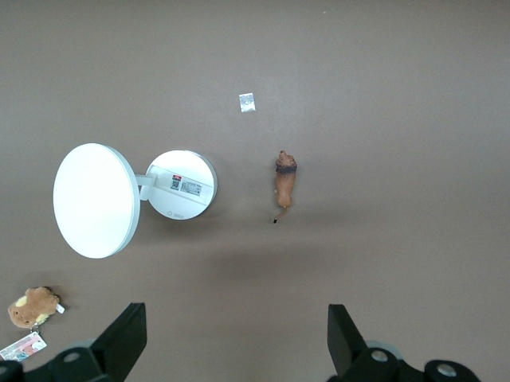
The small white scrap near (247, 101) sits 42 centimeters from the gripper's fingertips.
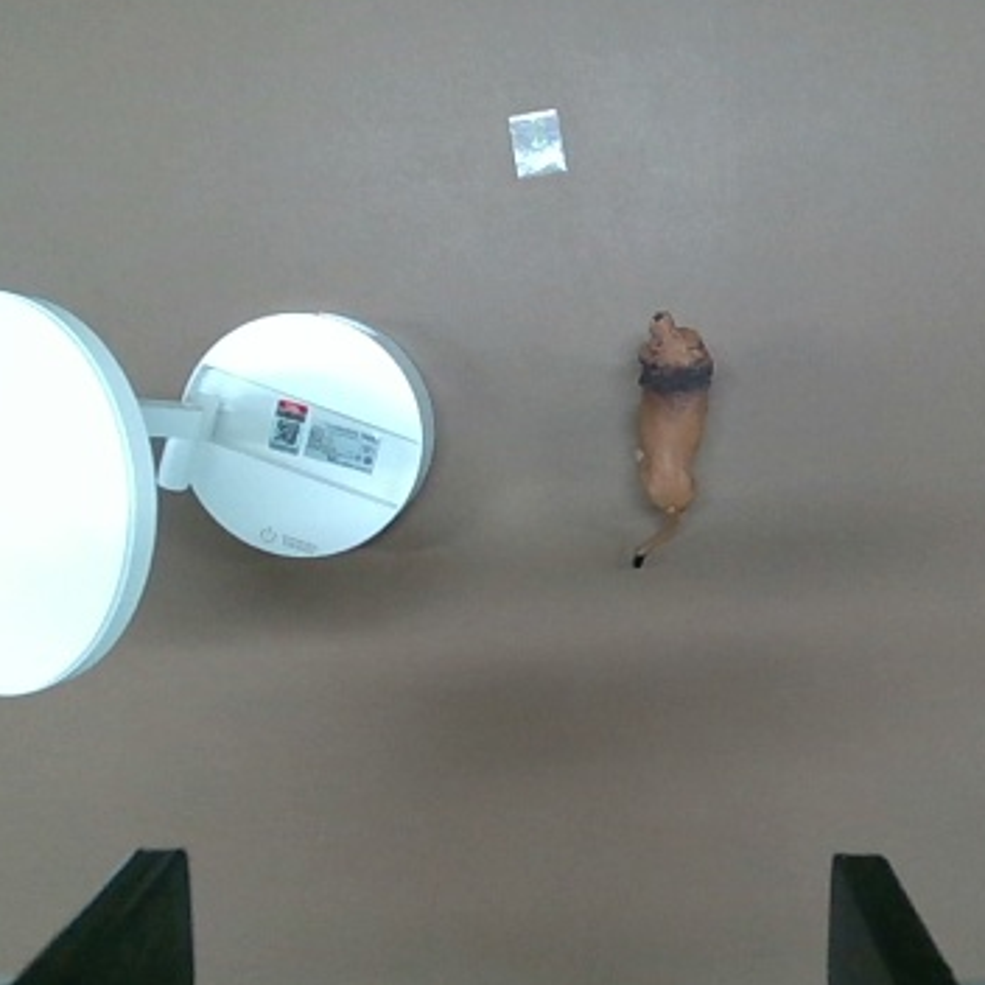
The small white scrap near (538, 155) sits 42 centimeters from the gripper's fingertips.
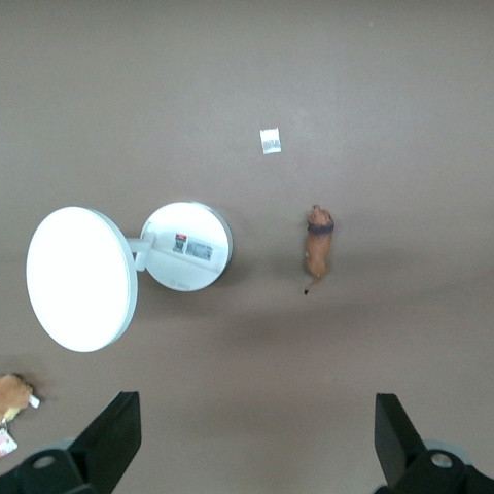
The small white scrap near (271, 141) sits 42 centimeters from the gripper's fingertips.
